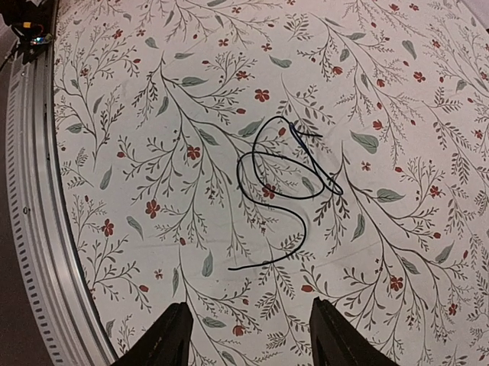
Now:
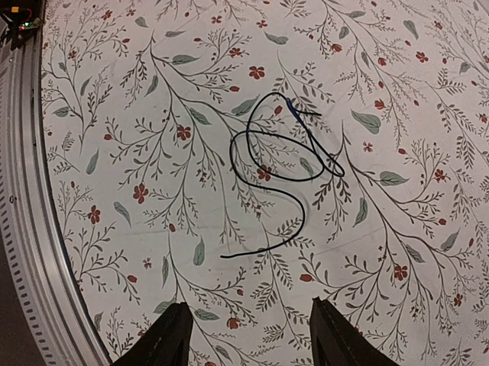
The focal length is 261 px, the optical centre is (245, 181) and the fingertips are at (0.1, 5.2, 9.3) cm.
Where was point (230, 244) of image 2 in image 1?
[236, 257]
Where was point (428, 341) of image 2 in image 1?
[424, 348]
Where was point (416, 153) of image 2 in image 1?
[411, 171]
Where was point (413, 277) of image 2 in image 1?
[409, 288]
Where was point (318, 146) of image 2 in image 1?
[318, 166]
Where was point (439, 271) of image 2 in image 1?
[434, 282]
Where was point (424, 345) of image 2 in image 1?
[420, 352]
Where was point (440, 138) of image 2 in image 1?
[436, 155]
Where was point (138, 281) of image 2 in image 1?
[150, 291]
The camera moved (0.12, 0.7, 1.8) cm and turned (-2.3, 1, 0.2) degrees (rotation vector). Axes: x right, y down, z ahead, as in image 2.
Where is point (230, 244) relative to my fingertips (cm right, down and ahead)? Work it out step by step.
Match in image 1: (236, 257)
Lens distortion: small
Corrected for the turn = (236, 257) rotated by (2.3, -1, -0.2) degrees = (232, 246)
Shift in x = 232 - 230 = 2 px, too small to triangulate
Depth by eye ≈ 22.8 cm
Right of the camera ≈ -1.4 cm
Down from the camera ≈ 5.7 cm
From the fingertips = (right, down, depth) - fingertips = (-1.4, 5.7, 22.8) - (0.1, 5.2, 9.3) = (-1.5, 0.5, 13.5) cm
Is that point where the fingertips would close? no
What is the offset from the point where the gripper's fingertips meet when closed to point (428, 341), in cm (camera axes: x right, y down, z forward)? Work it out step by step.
Match in image 1: (424, 348)
Lens distortion: significant, but it mostly cancels in the depth
Corrected for the turn = (424, 348) rotated by (2.3, -1, -0.2) degrees = (414, 331)
Shift in x = 414 - 428 = -14 px
Pixels from centre = 414 - 245 = 169 px
Depth = (focal length · move right - pixels from centre · move ahead) / shift = (261 · 0.12 - 169 · 1.8) / (-14) = (31.32 - 304.2) / (-14) = -272.88 / (-14) = 19.5 cm
Right of the camera ≈ 19.6 cm
Down from the camera ≈ 17.2 cm
From the fingertips = (right, down, depth) - fingertips = (19.6, 17.2, 19.5) - (0.1, 5.2, 9.3) = (19.5, 12.0, 10.2) cm
Is that point where the fingertips would close? no
